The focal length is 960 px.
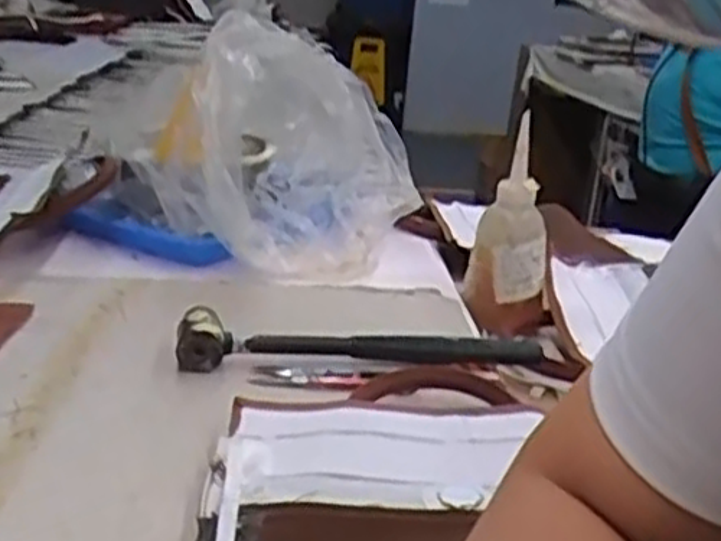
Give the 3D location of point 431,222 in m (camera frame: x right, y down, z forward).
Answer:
(0.076, -0.050, 1.023)

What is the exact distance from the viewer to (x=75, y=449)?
1.664 ft

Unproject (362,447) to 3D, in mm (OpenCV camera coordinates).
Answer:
(1, 94, 505)

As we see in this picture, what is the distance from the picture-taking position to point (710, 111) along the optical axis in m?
1.967

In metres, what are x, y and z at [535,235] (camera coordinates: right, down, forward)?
(0.139, -0.027, 0.768)

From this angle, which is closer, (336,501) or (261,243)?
(336,501)

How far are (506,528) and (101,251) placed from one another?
23.71 inches

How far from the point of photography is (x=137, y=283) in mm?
753

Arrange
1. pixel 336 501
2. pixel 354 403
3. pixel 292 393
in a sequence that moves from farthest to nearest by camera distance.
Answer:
pixel 292 393, pixel 354 403, pixel 336 501

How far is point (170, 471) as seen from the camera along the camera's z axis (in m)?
0.502

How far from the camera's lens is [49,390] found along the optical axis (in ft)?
1.888

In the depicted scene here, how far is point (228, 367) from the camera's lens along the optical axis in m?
0.618

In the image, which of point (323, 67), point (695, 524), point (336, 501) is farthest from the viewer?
point (323, 67)

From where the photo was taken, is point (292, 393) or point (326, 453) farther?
point (292, 393)

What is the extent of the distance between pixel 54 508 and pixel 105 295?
0.302 meters

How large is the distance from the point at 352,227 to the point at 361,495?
463 mm

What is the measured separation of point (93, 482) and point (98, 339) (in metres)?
0.176

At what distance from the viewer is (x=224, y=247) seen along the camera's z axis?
31.86 inches

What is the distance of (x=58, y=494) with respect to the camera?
1.517 feet

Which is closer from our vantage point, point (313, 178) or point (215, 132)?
point (215, 132)

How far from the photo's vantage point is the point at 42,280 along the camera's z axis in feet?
2.517

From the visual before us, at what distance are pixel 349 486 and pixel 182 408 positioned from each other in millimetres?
149

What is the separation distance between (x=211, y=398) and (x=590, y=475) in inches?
12.44
